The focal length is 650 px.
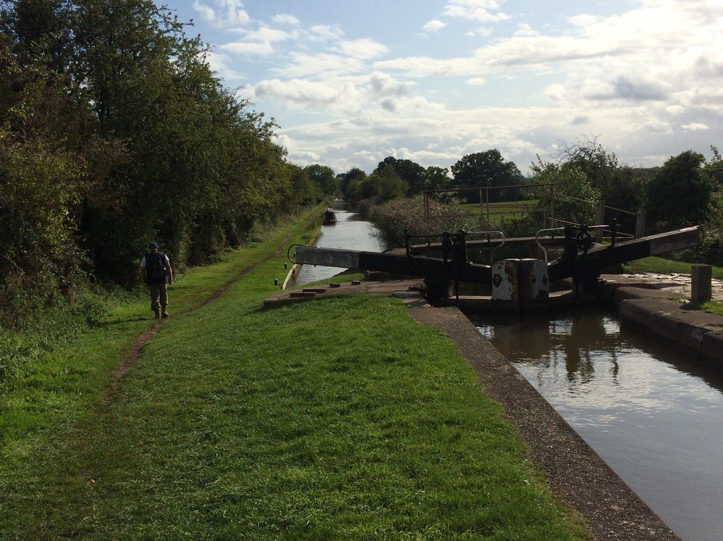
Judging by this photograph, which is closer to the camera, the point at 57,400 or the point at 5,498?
the point at 5,498

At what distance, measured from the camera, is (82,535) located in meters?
4.28

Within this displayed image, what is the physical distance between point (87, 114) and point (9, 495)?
44.9ft

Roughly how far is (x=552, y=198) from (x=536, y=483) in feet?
48.1

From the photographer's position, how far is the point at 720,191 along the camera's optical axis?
23688 millimetres

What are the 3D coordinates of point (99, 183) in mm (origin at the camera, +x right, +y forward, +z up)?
(-5712, 14273, 1904)

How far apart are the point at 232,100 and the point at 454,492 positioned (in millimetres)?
21853

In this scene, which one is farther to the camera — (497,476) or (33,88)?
(33,88)

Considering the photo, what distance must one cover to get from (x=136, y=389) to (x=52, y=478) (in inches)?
102

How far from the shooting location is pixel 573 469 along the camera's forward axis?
4.52 m

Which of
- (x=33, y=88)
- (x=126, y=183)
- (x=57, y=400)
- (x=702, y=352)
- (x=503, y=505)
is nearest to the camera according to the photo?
(x=503, y=505)

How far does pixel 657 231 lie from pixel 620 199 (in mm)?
3791

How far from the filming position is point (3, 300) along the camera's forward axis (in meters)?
9.71

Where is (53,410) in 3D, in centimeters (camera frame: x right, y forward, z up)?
(-325, 692, -148)

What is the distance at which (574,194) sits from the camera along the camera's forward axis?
23.5 metres

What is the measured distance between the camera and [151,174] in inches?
654

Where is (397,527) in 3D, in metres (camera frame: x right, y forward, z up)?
(0.22, 3.88, -1.52)

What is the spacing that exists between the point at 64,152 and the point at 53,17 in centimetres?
615

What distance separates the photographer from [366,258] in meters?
14.0

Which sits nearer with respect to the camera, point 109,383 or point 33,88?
point 109,383

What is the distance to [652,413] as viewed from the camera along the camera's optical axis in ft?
23.7

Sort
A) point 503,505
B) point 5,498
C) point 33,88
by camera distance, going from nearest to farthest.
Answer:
1. point 503,505
2. point 5,498
3. point 33,88

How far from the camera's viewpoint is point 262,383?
7.19m
